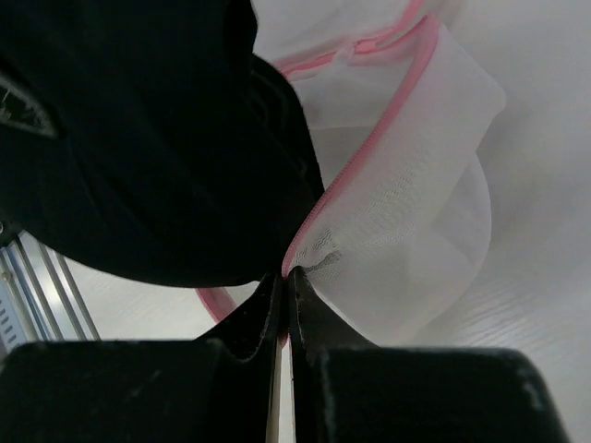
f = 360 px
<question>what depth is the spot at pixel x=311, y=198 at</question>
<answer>Its depth is about 131 millimeters.</answer>
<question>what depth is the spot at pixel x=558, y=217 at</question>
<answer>Its depth is about 195 millimeters.</answer>
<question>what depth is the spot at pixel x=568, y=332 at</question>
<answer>Its depth is about 196 millimeters.</answer>
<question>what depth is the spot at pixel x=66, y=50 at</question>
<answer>Its depth is about 81 millimeters.</answer>
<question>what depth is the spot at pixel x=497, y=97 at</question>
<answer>Its depth is about 199 millimeters.</answer>
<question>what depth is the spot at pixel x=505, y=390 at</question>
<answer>Its depth is about 32 millimeters.</answer>
